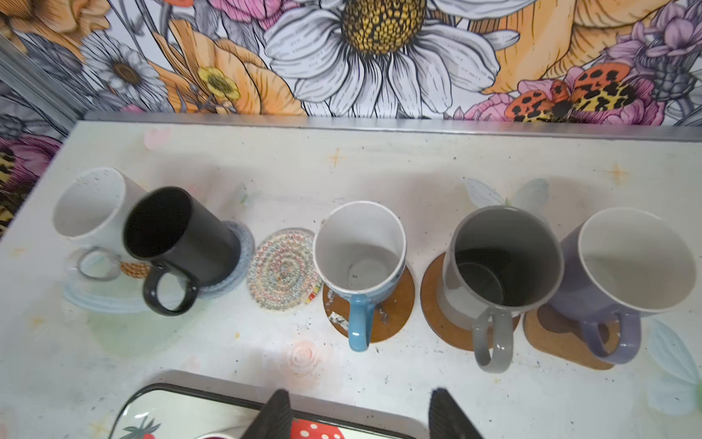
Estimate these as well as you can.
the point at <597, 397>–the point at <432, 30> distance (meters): 0.417
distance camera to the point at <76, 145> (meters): 0.545
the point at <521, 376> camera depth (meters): 0.274
